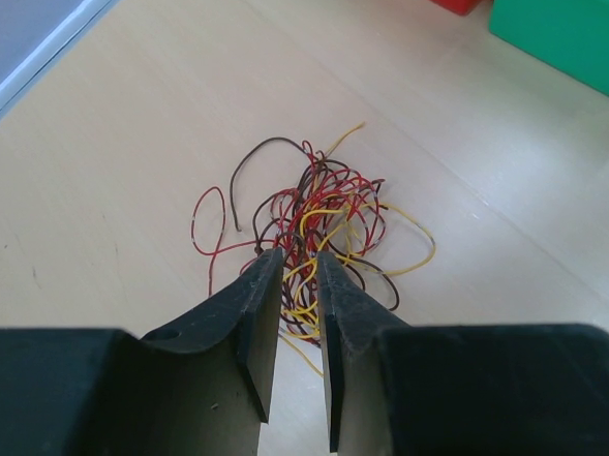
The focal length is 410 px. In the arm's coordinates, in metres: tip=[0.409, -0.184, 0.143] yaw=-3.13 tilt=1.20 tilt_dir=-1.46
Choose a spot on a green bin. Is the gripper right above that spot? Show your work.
Green bin: at (570, 11)
Where the gripper would land: (355, 292)
Gap right in the picture ≈ 0.134 m
Gap up in the picture ≈ 0.139 m
Picture right, in the arm's axes = (cos(yaw), sin(yaw)) = (cos(-3.13), sin(-3.13)) = (-1.000, -0.012)
Picture up, in the arm's axes = (-sin(yaw), cos(yaw)) = (0.012, -1.000)
Move = gap right × picture right + gap up × picture up = 0.134 × (-1.000, -0.012) + 0.139 × (0.012, -1.000) = (-0.132, -0.141) m
Goal = tip + move = (0.409, -0.184) + (-0.132, -0.141) = (0.277, -0.325) m
Distance to move = √((-0.132)² + (-0.141)²) = 0.193 m
Lined up (within 0.02 m)? 0.193 ≥ 0.02, so no
